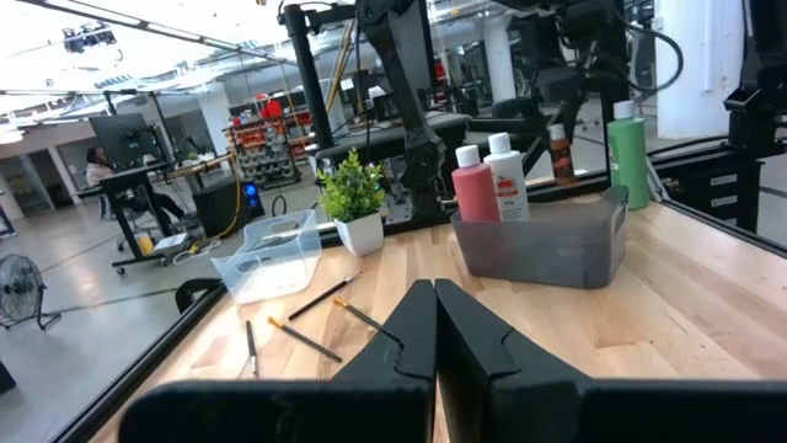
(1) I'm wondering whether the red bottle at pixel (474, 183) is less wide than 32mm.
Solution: No
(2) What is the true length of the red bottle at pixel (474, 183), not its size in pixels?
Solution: 96mm
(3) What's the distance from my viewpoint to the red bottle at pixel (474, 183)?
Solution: 502mm
